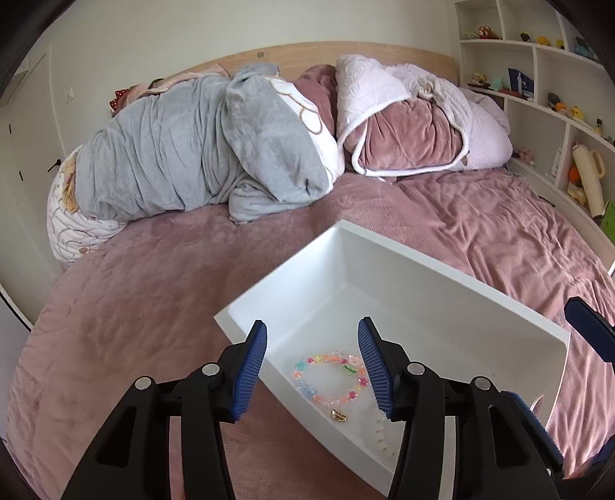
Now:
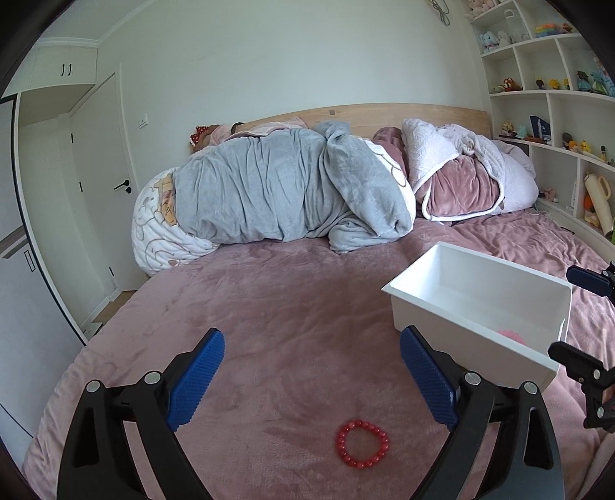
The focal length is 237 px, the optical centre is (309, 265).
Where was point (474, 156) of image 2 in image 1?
[432, 100]
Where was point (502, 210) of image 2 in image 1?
[465, 166]
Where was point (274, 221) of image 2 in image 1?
[170, 190]
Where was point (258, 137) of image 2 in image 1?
[159, 94]
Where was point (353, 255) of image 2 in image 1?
[248, 229]
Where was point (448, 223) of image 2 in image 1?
[391, 179]
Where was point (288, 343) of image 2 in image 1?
[150, 362]
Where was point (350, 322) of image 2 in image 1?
[211, 339]
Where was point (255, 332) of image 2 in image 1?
[128, 342]
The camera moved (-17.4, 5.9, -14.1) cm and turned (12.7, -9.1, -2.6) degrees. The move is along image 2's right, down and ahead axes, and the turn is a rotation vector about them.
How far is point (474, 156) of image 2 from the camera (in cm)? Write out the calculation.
In image 1: (432, 100)
Lens distortion: too large to triangulate
Depth by eye: about 81.1 cm
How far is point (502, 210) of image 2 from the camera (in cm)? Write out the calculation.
In image 1: (465, 166)
Lens distortion: too large to triangulate
Depth by eye: about 76.5 cm
